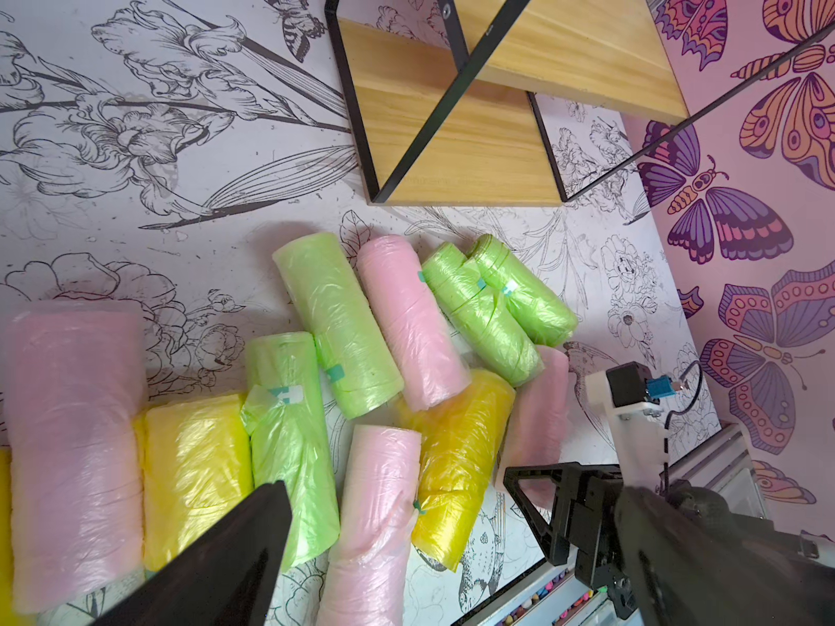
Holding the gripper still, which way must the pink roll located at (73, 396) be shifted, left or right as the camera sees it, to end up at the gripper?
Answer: Right
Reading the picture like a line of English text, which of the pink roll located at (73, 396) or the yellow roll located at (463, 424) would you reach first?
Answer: The pink roll
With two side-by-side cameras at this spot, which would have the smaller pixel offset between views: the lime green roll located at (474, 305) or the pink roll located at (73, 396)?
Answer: The lime green roll
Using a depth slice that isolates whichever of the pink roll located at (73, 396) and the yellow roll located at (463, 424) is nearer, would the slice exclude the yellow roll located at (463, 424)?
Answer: Yes
